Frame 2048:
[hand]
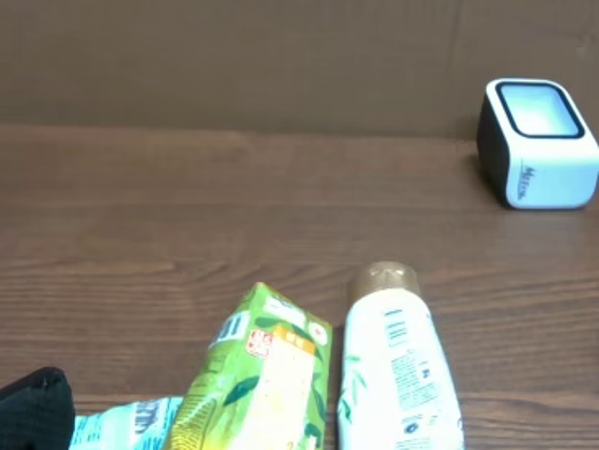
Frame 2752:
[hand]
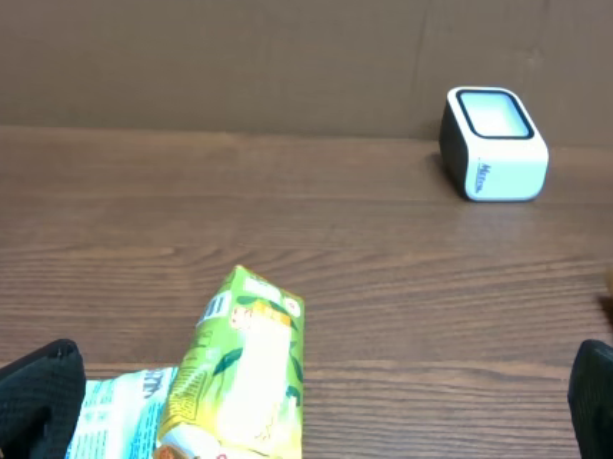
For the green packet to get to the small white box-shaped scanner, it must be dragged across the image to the right.
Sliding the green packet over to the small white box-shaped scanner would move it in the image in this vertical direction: up.
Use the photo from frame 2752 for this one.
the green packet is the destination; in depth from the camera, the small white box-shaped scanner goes closer
